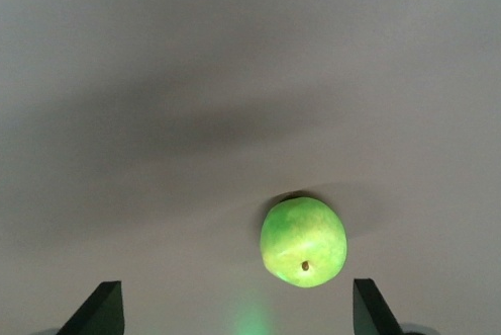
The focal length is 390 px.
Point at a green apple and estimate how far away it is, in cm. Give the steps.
Pixel: (303, 242)
Opposite edges: (303, 196), (303, 287)
Apparent size = 287 − 196 = 91 px
Real size ≈ 8.6 cm
Distance = focal length × real size / apparent size = 390 × 8.6 / 91 = 36.9 cm
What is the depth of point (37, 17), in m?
0.29
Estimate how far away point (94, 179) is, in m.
0.37
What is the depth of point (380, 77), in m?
0.33
